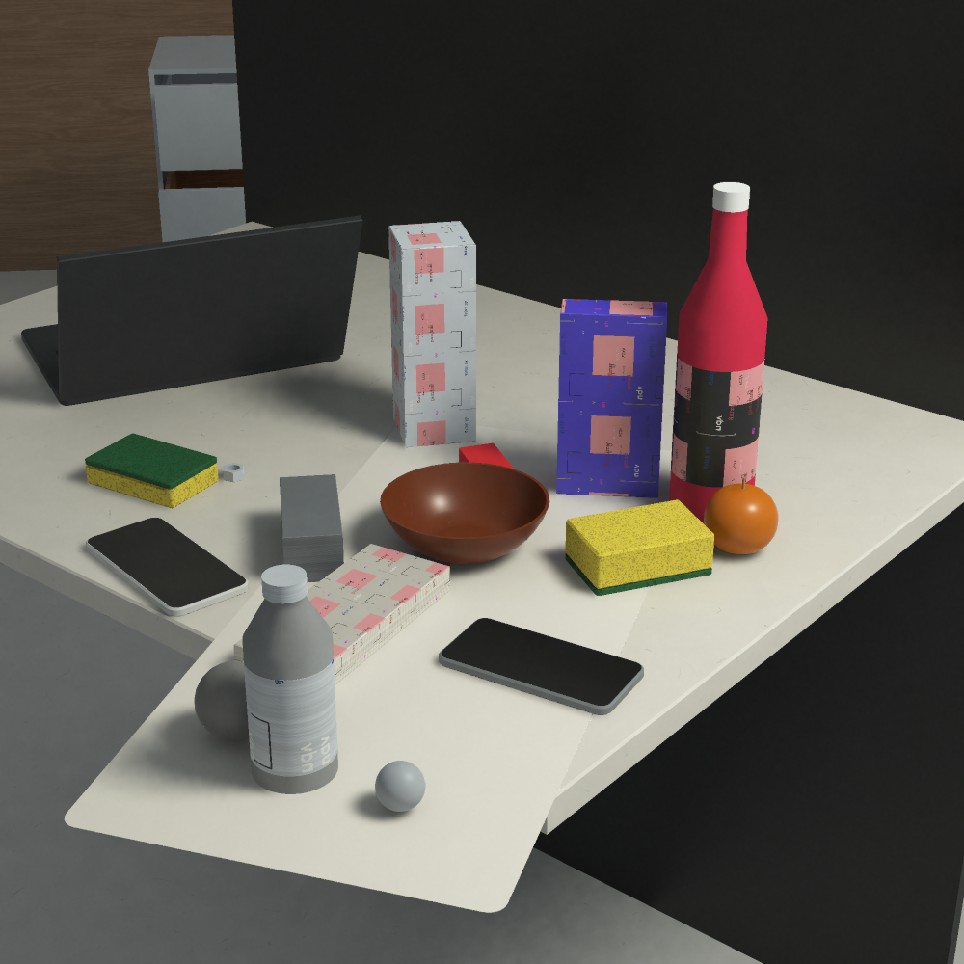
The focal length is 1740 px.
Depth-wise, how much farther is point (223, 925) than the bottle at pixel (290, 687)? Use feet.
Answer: Just about 3.7 ft.
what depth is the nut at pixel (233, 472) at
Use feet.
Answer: 5.3 ft, roughly.
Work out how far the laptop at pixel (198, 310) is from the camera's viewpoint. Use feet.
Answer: 5.8 ft from the camera.
